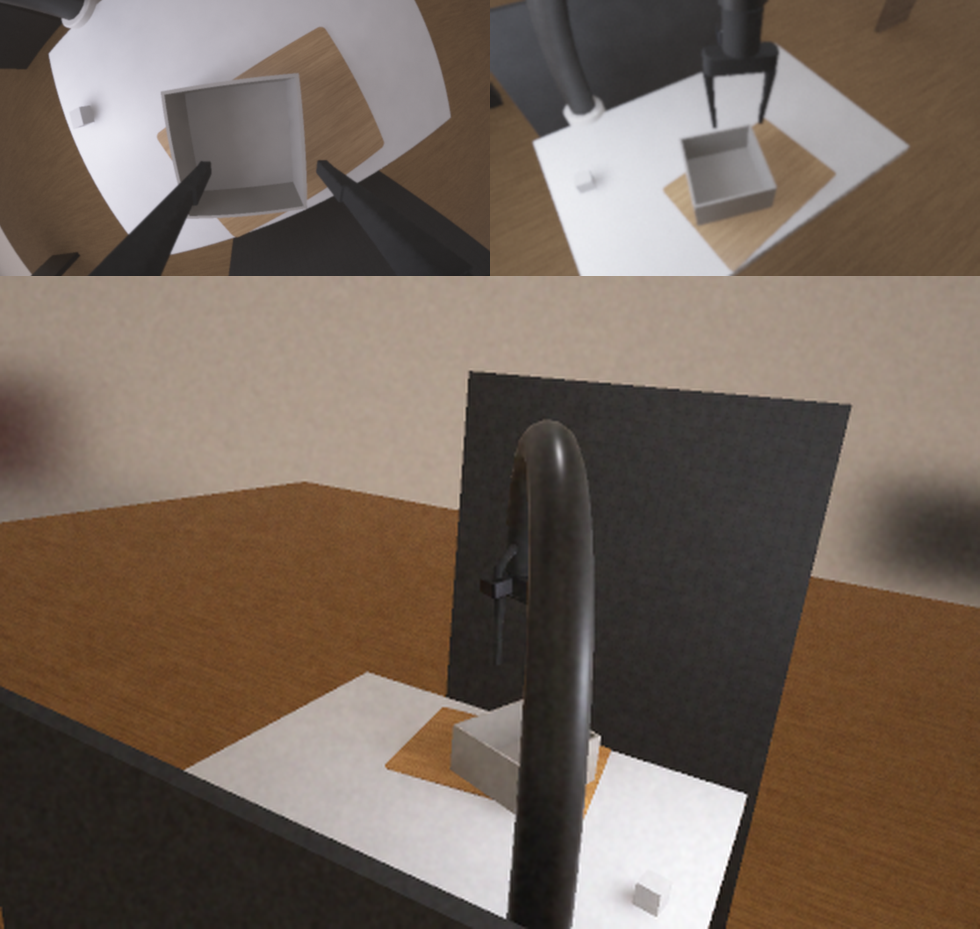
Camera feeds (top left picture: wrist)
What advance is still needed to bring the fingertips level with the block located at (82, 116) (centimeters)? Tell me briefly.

14.0 cm along the approach axis.

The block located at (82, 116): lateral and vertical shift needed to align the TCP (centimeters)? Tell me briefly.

Needs 30.1 cm left and 2.3 cm up to point at the block located at (82, 116).

